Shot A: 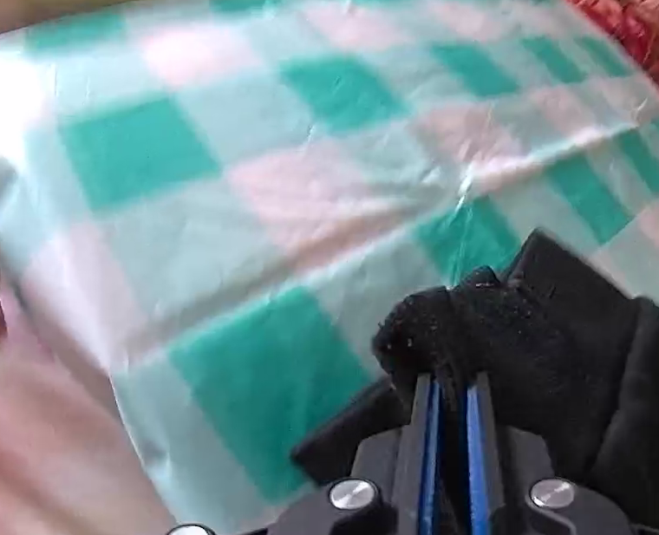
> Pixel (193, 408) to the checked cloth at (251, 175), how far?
Roughly 100 mm
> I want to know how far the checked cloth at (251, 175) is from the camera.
Roughly 217 mm
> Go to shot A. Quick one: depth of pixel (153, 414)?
Roughly 154 mm
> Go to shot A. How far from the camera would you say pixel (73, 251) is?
Roughly 175 mm
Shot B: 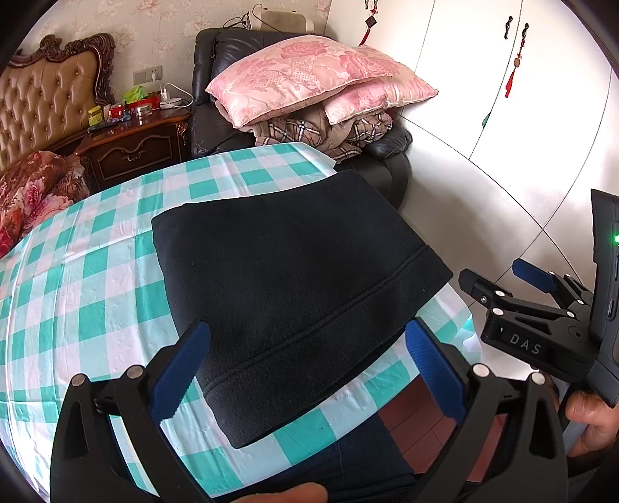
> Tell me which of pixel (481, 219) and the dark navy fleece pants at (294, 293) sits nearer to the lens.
The dark navy fleece pants at (294, 293)
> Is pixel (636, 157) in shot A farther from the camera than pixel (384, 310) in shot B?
Yes
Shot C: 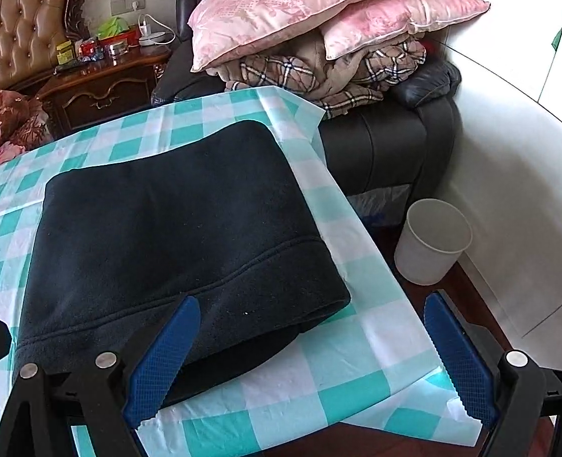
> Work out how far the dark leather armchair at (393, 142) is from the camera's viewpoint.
Roughly 784 mm
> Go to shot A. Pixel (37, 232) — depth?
Roughly 179 mm
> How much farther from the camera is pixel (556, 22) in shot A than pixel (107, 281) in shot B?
194 mm
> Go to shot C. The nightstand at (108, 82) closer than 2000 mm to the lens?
Yes
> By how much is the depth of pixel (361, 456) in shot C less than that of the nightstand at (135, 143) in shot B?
122 mm
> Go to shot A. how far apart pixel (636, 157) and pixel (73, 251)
Roughly 386 mm
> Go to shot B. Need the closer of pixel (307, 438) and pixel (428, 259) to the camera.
Pixel (307, 438)
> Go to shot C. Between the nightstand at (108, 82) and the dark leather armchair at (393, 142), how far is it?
Roughly 1024 mm
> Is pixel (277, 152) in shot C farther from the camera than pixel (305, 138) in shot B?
No
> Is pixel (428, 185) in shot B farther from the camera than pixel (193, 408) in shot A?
Yes
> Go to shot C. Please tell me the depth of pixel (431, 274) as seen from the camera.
Roughly 928 mm
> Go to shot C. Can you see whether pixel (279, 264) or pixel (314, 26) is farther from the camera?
Pixel (314, 26)
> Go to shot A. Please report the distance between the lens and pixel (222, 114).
Roughly 233 mm
